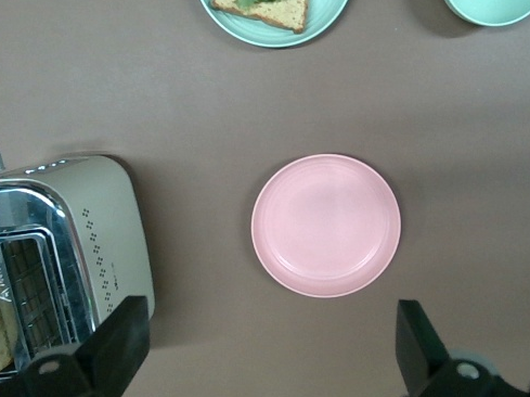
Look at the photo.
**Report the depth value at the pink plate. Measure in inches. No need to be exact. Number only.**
23

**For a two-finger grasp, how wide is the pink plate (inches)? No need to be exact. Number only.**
8

